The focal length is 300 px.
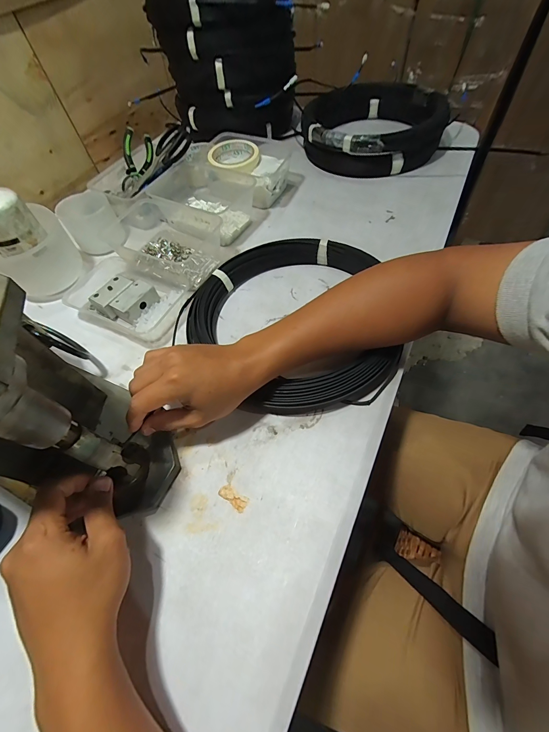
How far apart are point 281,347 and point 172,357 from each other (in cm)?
10.8

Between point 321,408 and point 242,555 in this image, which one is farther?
point 321,408

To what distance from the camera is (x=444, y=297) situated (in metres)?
0.30

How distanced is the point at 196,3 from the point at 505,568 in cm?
91.8

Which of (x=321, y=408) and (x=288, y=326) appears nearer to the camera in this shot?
(x=288, y=326)

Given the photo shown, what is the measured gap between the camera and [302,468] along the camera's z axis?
0.33 m

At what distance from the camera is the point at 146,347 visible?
445mm

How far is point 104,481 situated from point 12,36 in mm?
847

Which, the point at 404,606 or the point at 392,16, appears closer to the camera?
the point at 404,606

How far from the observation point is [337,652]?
354 mm

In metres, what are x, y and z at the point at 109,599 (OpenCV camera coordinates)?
(-0.122, 0.173, 0.225)

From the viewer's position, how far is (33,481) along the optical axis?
0.34 metres

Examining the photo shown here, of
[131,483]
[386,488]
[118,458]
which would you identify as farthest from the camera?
[386,488]

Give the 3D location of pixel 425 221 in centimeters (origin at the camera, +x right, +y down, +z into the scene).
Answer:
(27.0, -26.0, 54.3)

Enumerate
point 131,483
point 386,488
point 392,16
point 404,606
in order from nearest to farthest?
point 131,483 < point 404,606 < point 386,488 < point 392,16

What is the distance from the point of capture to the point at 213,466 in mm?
342

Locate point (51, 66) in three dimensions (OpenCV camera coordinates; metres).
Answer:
(-0.468, -0.629, 0.635)

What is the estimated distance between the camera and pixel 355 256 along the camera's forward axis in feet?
1.52

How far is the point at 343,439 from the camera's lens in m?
0.34

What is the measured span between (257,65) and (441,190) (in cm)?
42.4

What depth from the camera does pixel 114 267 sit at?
0.51m

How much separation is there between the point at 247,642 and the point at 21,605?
0.17 meters

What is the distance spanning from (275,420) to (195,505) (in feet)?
0.41
